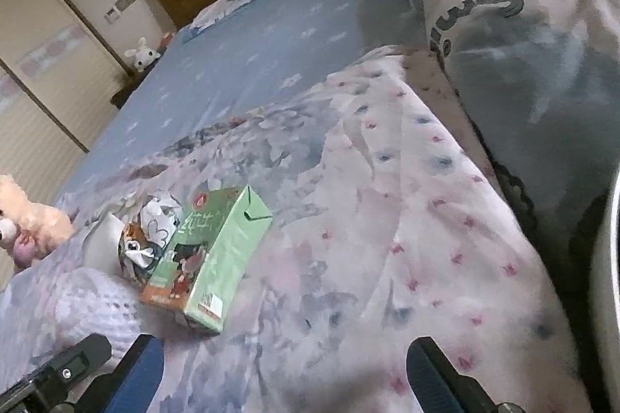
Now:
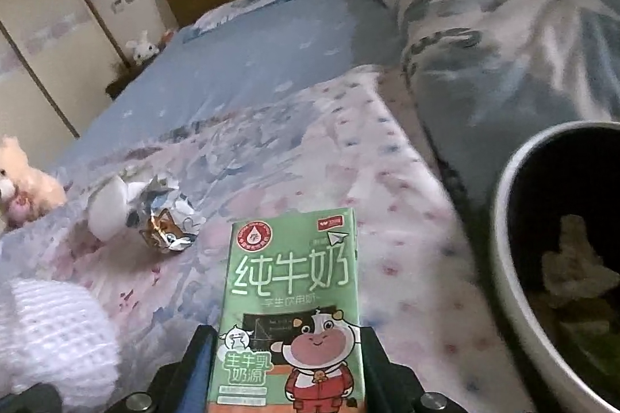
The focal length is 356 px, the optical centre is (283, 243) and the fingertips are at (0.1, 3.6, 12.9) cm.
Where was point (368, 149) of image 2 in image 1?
[411, 163]
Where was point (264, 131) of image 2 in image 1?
[273, 145]
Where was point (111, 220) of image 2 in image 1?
[105, 267]
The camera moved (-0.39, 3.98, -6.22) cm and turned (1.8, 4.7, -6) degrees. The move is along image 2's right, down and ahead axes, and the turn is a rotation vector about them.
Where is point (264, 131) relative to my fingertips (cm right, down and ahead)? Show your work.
Same point in image 1: (273, 145)
Lens distortion: too large to triangulate
Depth ~ 34.7 cm
Right of the camera ~ -1.9 cm
Down from the camera ~ -11.3 cm
Offset = (right, down, depth) - fingertips = (-1.9, -11.3, 34.7) - (0.1, 3.6, 12.9) = (-2.0, -14.9, 21.8) cm
Between the fingers? no
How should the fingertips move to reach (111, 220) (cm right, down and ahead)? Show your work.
Same point in image 1: (105, 267)
Lens distortion: noticeable, but triangulation still works here
Corrected for the turn = (105, 267) rotated by (-1.8, -4.7, 6) degrees = (64, 258)
Disparity in x = 64 - 111 = -47 px
Pixels from centre = 64 - 283 = -219 px
Depth = (focal length * move right - pixels from centre * move ahead) / disparity = (356 * (-0.39) - (-219) * (-6.22)) / (-47) = (-138.84 - 1362.18) / (-47) = -1501.02 / (-47) = 31.9 cm
Right of the camera ~ -16.9 cm
Down from the camera ~ -2.2 cm
Offset = (right, down, depth) - fingertips = (-16.9, -2.2, 31.9) - (0.1, 3.6, 12.9) = (-17.0, -5.8, 19.0) cm
Between the fingers? no
